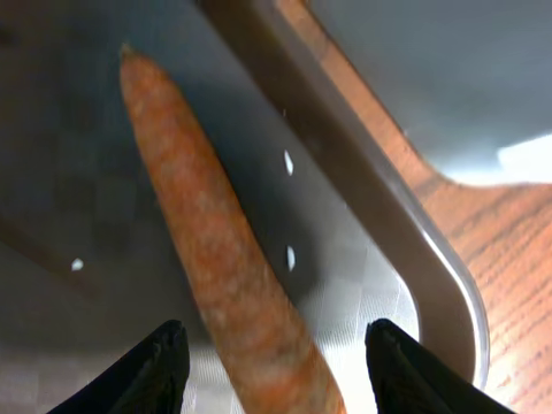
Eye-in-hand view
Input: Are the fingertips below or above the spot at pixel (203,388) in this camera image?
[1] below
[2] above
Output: [2]
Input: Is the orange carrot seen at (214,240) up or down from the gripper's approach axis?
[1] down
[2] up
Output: [2]
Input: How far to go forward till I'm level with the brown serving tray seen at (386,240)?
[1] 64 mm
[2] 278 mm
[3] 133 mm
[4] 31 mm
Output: [4]
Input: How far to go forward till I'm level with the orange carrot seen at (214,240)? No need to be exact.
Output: 12 mm
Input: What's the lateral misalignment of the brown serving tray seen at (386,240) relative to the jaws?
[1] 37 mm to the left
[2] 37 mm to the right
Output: [2]
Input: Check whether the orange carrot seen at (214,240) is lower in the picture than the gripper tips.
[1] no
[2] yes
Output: [1]
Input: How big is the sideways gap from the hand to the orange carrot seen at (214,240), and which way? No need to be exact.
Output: 14 mm to the left
